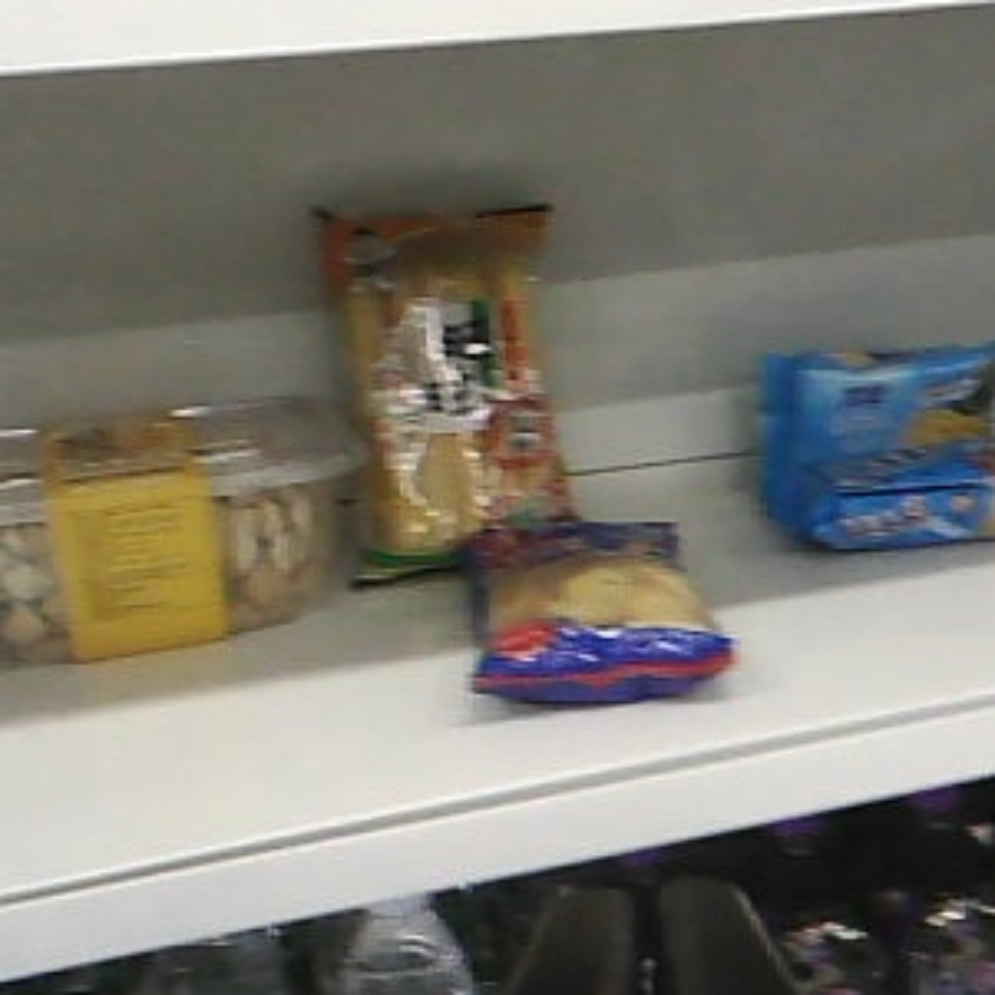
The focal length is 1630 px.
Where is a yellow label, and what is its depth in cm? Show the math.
Position in the image: (130, 507)
Endpoints: (55, 547), (212, 522)
Span in pixels = √((212 − 55)² + (547 − 522)²) = 159 px
Physical span ≈ 7.2 cm
Distance from the camera = focal length × physical span / span in pixels = 1630 × 7.2 / 159 = 73.8 cm
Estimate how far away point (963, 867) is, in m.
0.860
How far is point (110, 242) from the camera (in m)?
0.882
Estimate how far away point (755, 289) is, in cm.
101.0
